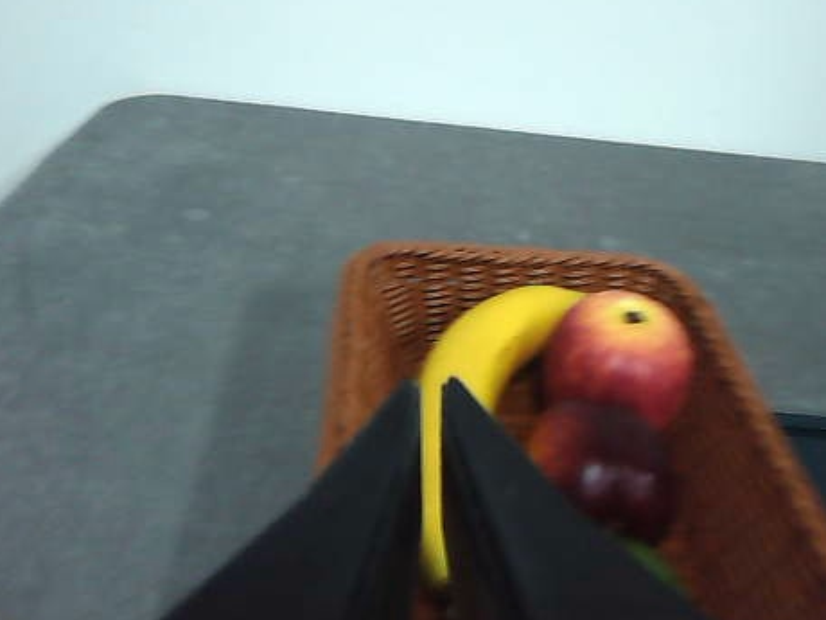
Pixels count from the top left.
Q1. Is the banana out of reach for the gripper fingertips if they can only go 10 cm in a straight line? Yes or no?
A1. Yes

Q2. Measured from the wicker basket at x=760, y=556, is the red apple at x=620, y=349 up or down in the camera frame?
A2. Up

Q3. hey, in this photo is the red apple on the left or right side of the banana?
A3. Right

Q4. I need the red apple at the wicker basket at x=760, y=556. Do I move it left or right in the picture?
A4. Right

